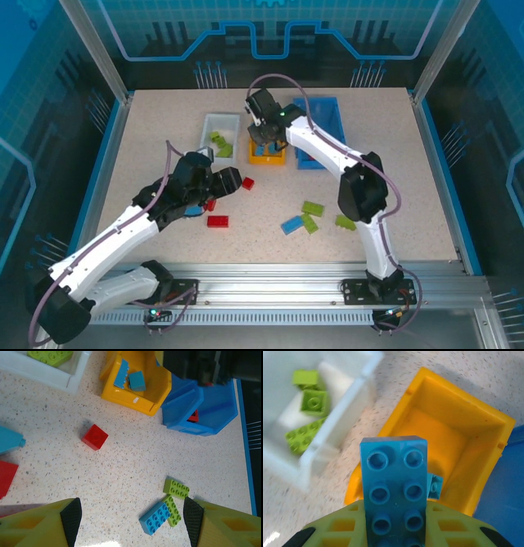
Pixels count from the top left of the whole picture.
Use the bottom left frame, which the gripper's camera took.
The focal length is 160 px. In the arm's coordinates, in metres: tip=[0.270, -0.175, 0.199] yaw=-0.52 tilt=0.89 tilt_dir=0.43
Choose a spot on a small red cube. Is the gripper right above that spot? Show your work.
Small red cube: at (94, 436)
Going straight down, the gripper lands at: (62, 491)
Gap right in the image ≈ 0.038 m
Gap up in the image ≈ 0.087 m
Image right, in the arm's axes = (cos(yaw), sin(yaw)) = (cos(-0.52), sin(-0.52)) = (0.868, -0.497)
Image up, in the arm's axes = (-sin(yaw), cos(yaw)) = (0.497, 0.868)
Move = gap right · image right + gap up · image up = 0.038 · (0.868, -0.497) + 0.087 · (0.497, 0.868) = (0.076, 0.057) m
New position = tip + move = (0.270, -0.175) + (0.076, 0.057) = (0.346, -0.118) m
Length of the move = √(0.076² + 0.057²) = 0.095 m
Lined up (within 0.02 m)? 0.095 ≥ 0.02, so no
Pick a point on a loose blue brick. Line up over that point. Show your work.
Loose blue brick: at (155, 518)
Going straight down, the gripper lands at: (62, 491)
Gap right in the image ≈ 0.171 m
Gap up in the image ≈ -0.054 m
Image right, in the arm's axes = (cos(yaw), sin(yaw)) = (cos(-0.52), sin(-0.52)) = (0.868, -0.497)
Image up, in the arm's axes = (-sin(yaw), cos(yaw)) = (0.497, 0.868)
Move = gap right · image right + gap up · image up = 0.171 · (0.868, -0.497) + (-0.054) · (0.497, 0.868) = (0.122, -0.132) m
New position = tip + move = (0.270, -0.175) + (0.122, -0.132) = (0.392, -0.307) m
Length of the move = √(0.122² + (-0.132)²) = 0.180 m
Lined up to begin with (within 0.02 m)? 0.180 ≥ 0.02, so no
